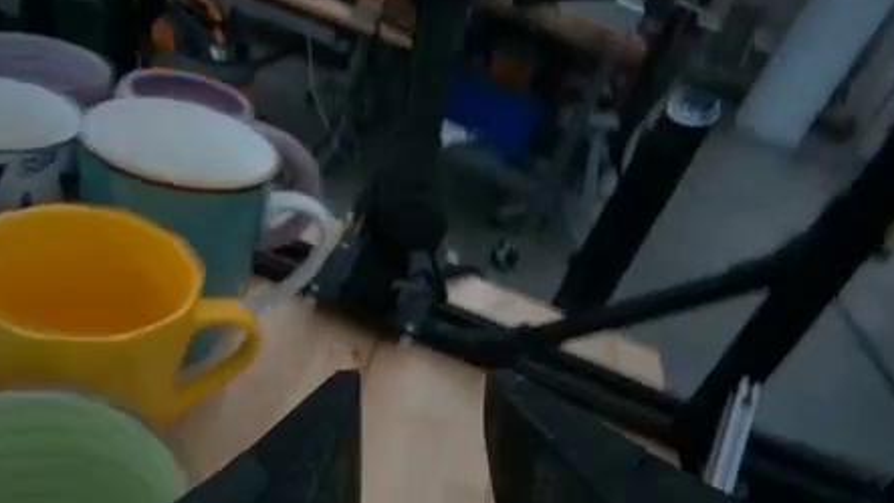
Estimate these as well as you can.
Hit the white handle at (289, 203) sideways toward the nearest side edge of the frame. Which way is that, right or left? left
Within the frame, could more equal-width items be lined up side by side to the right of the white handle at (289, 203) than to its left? yes
